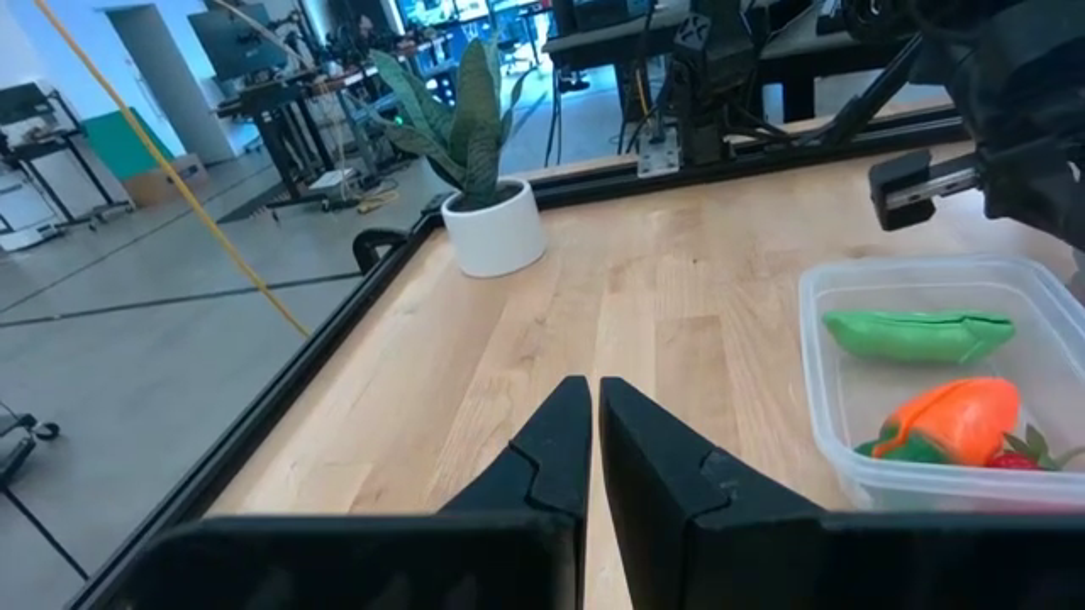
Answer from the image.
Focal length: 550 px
> Say which is nearer to the lens: the red berry or the green pod near x=951, y=338.
The red berry
> How wide must the gripper open to fit around the green pod near x=951, y=338?
Around 1.1 inches
